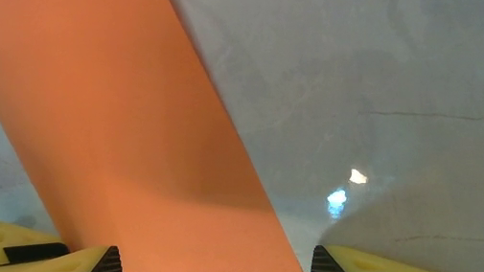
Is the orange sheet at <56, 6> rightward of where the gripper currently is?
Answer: No
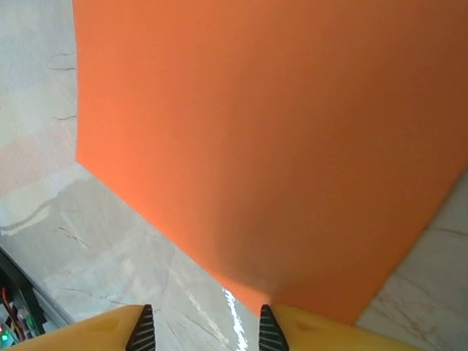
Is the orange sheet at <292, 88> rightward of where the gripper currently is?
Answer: Yes
